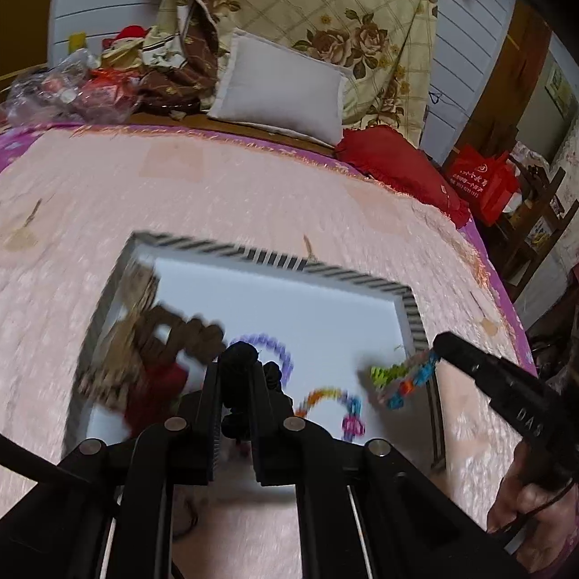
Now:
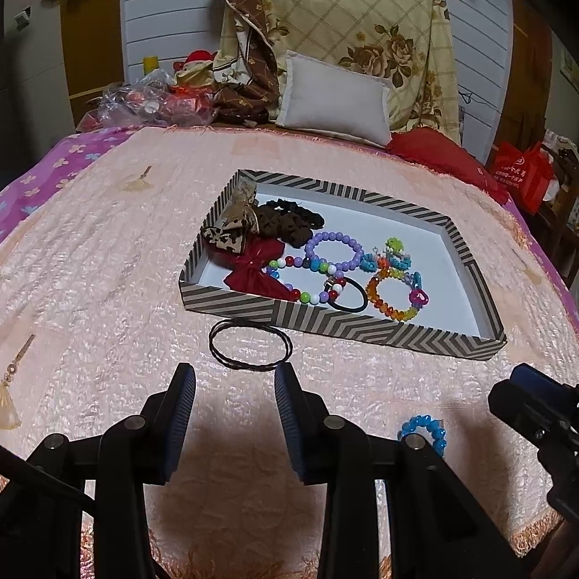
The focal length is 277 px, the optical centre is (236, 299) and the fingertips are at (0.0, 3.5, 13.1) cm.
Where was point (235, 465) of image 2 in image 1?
out of view
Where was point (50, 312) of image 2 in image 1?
out of view
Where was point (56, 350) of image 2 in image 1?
out of view
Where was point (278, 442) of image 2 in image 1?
out of view
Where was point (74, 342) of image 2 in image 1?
out of view
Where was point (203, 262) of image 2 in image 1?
[88, 407]
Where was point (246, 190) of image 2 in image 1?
[138, 279]
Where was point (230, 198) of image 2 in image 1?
[117, 292]
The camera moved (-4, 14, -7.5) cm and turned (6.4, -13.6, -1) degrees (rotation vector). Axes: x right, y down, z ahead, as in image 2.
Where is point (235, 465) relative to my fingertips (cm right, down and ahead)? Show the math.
Match in image 1: out of view, so can't triangulate
Estimated depth: about 16.0 cm
Right of the camera: about 0.0 cm
Down from the camera: about 11.0 cm
Offset = (right, down, depth) - fingertips = (0.0, 11.0, 16.0) - (0.0, 3.5, 13.1) = (0.0, 7.5, 2.9) cm
Between the fingers? no
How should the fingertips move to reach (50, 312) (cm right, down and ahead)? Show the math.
Match in image 1: out of view, so can't triangulate
Estimated depth: about 23.8 cm
Right of the camera: about -19.1 cm
Down from the camera: about 1.3 cm
Offset = (right, down, depth) - fingertips = (-19.1, 1.3, 23.8) - (0.0, 3.5, 13.1) = (-19.1, -2.2, 10.7) cm
Between the fingers? no
